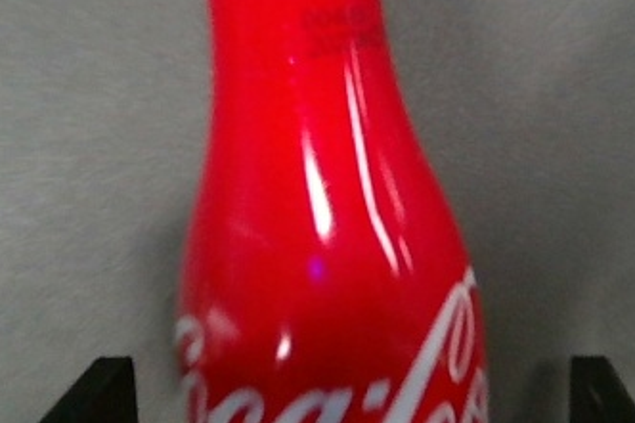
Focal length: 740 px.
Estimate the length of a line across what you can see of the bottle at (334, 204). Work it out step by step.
Real size ~ 4.3 cm
Edge pixels: (195, 207), (443, 202)
Apparent size = sqrt((443 - 195)**2 + (207 - 202)**2) = 248 px
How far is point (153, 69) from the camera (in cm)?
14.6
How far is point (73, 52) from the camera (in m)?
0.145
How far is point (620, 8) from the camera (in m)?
0.147
